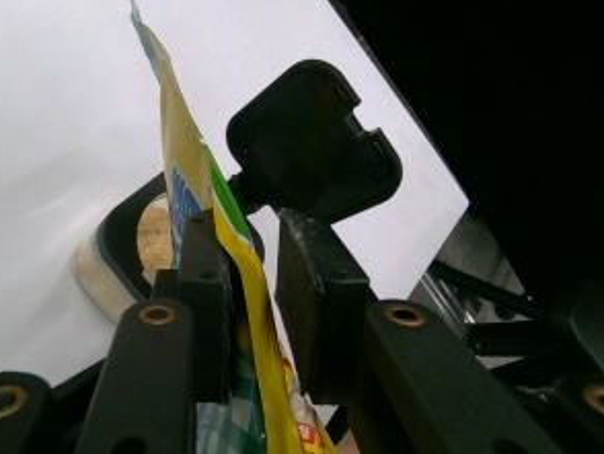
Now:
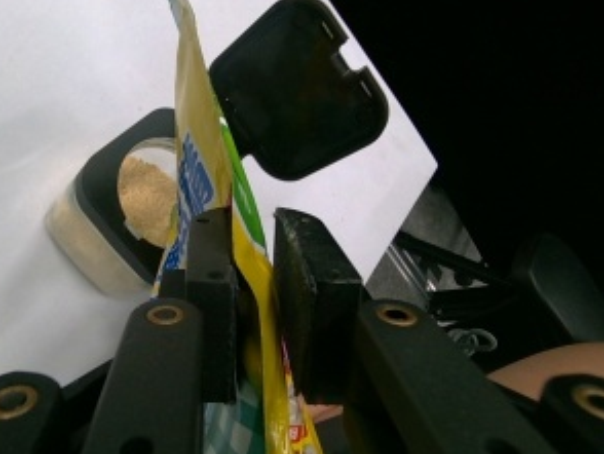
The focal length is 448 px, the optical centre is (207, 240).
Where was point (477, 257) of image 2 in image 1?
[520, 290]
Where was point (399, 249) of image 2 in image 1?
[435, 279]
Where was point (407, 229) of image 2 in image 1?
[444, 258]
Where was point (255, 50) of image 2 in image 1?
[272, 108]
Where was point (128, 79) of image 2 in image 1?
[155, 123]
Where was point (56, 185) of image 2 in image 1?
[82, 229]
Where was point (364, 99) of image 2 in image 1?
[378, 158]
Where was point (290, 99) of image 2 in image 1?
[306, 155]
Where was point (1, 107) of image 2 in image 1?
[34, 153]
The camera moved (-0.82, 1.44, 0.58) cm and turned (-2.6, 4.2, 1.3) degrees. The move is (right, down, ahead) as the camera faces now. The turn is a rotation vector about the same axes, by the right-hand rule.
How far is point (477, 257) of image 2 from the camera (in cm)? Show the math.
In image 1: (520, 290)
Lens distortion: small
With the camera's turn undone = (520, 290) rotated by (2.6, -4.2, -1.3) degrees = (473, 261)
Shift in x = 473 - 477 = -4 px, too small to triangulate
Depth by eye ≈ 154.2 cm
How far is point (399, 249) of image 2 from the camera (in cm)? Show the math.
In image 1: (435, 279)
Lens distortion: small
With the camera's turn undone = (435, 279) rotated by (2.6, -4.2, -1.3) degrees = (395, 253)
Shift in x = 395 - 399 = -4 px, too small to triangulate
Depth by eye ≈ 146.1 cm
